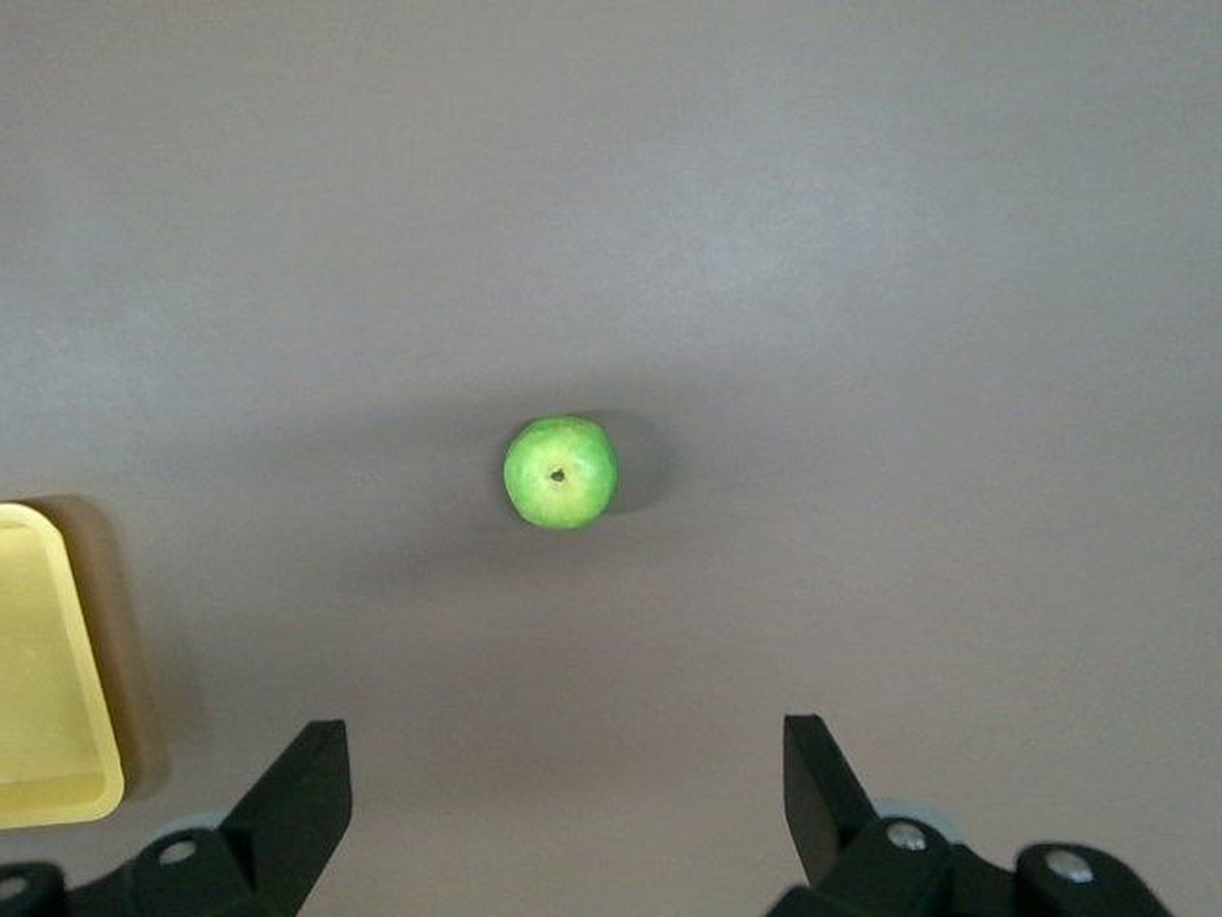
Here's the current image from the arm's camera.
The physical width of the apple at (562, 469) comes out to 2.9 inches.
